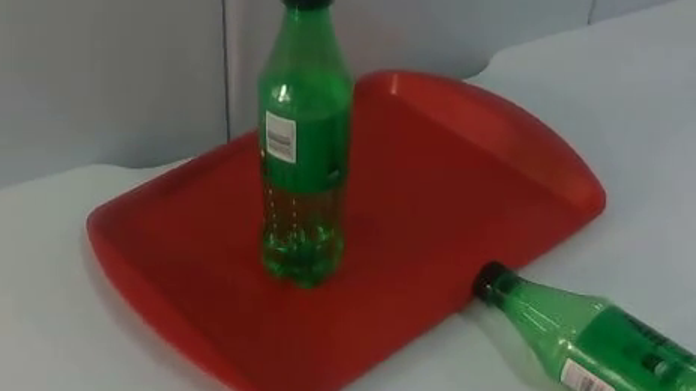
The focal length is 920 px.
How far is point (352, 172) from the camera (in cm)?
78.6
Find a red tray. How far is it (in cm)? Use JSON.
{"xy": [441, 196], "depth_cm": 76.0}
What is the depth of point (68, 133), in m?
0.782
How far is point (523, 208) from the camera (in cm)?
74.5
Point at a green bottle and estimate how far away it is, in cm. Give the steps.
Pixel: (305, 142)
Endpoints: (259, 124), (351, 124)
Apparent span = 351 - 259 = 92 px
True span ~ 5.9 cm
Distance from the camera = focal length * true span / apparent span = 920 * 5.9 / 92 = 59.0 cm
